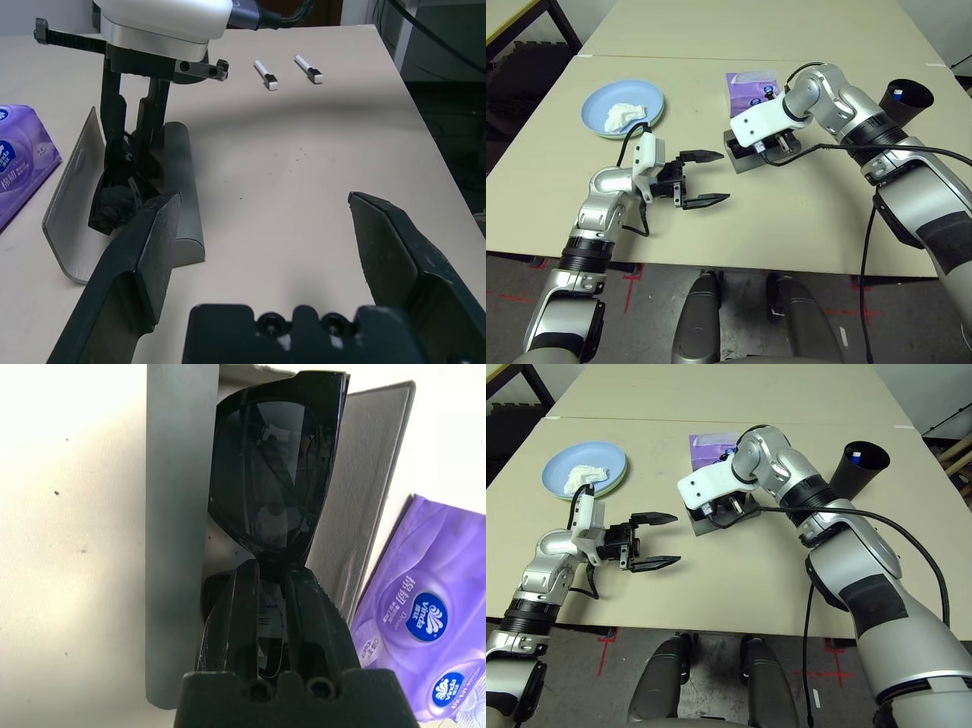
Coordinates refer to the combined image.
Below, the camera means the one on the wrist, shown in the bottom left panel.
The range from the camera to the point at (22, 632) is 134 mm.
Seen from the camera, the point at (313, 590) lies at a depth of 100 mm.
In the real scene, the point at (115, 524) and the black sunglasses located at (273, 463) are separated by 73 mm, point to point.
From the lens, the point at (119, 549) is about 136 mm away.
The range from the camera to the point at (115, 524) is 132 mm.
